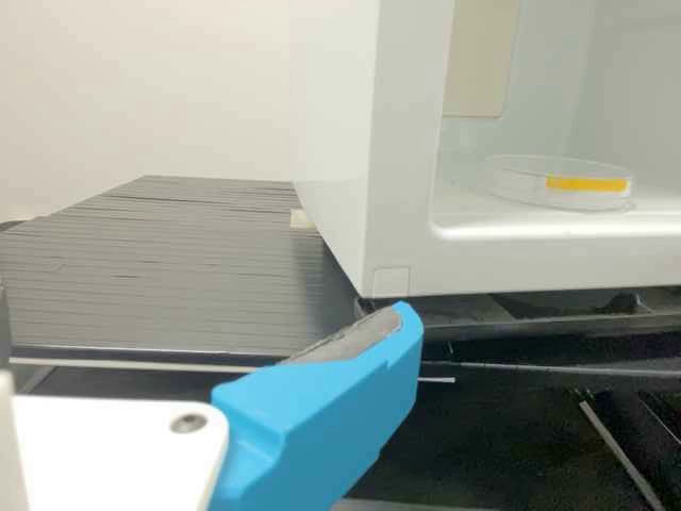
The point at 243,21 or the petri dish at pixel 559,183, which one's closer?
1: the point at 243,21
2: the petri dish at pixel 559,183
2
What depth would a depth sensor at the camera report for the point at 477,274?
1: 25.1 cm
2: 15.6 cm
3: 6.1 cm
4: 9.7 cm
1
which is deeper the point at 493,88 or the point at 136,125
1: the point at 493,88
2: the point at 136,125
2
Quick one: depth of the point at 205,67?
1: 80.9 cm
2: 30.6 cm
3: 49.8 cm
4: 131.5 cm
1
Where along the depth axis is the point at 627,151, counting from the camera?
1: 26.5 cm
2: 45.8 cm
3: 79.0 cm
2
